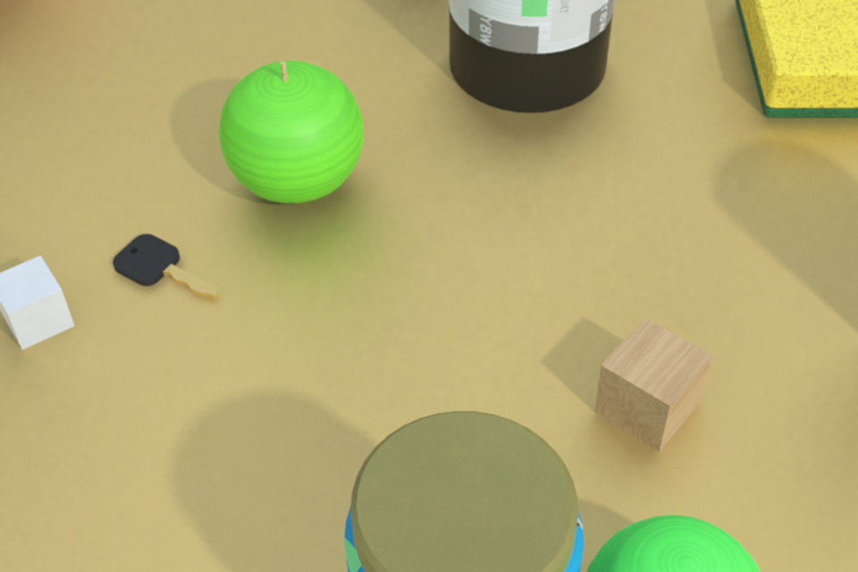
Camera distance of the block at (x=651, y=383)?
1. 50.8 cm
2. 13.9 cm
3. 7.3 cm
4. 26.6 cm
1. 50.8 cm
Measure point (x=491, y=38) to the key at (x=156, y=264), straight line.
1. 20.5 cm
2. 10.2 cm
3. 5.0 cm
1. 20.5 cm
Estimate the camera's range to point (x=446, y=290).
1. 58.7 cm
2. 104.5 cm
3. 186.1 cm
1. 58.7 cm
